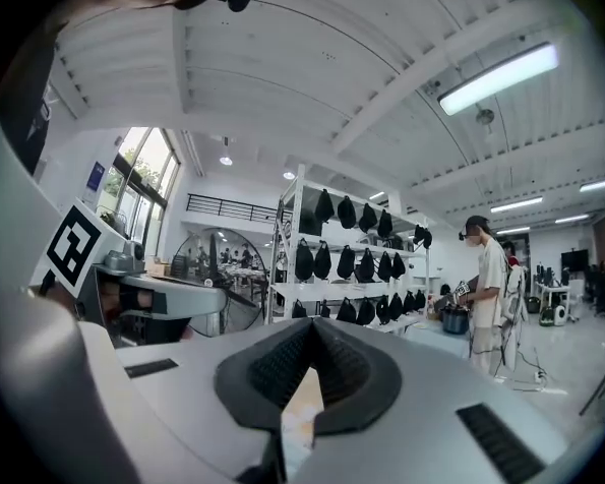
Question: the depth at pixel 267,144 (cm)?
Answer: 176

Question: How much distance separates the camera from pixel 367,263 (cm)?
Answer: 125

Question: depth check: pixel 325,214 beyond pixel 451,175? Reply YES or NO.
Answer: NO

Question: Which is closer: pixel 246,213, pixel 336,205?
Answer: pixel 336,205

